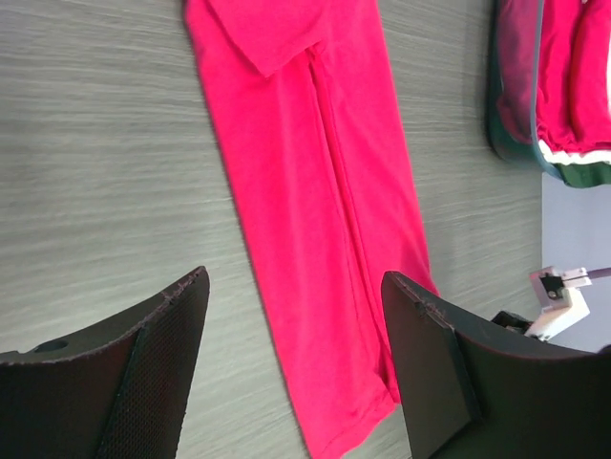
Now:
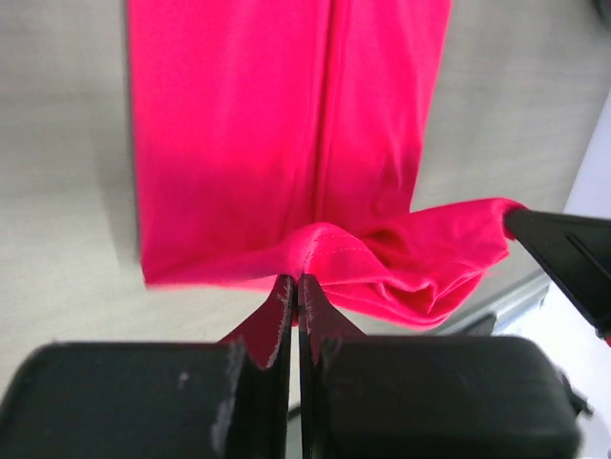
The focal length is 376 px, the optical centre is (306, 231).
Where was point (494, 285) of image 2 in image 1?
hidden
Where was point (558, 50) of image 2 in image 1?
[479, 187]
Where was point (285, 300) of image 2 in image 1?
on the gripper
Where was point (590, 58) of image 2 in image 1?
[511, 186]
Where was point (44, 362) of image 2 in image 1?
on the gripper
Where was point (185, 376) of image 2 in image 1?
on the gripper
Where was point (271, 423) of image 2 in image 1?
on the gripper
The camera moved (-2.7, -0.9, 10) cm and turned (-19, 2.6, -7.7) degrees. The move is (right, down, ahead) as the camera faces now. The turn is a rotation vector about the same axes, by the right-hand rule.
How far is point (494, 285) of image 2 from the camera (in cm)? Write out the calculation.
Same point in image 1: hidden, so can't triangulate
Depth by eye ~ 52.3 cm
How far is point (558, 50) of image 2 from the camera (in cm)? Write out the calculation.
Same point in image 1: (479, 187)
Lens distortion: small
With the camera's turn undone = (479, 187) rotated by (19, -2.6, 7.7) degrees = (486, 79)
Parallax in x = 486 - 558 = -72 px
Pixels from centre = 486 - 306 = 180 px
Depth = (focal length * move right - pixels from centre * move ahead) / parallax = (376 * (-2.7) - 180 * 10) / (-72) = (-1015.2 - 1800) / (-72) = -2815.2 / (-72) = 39.1 cm
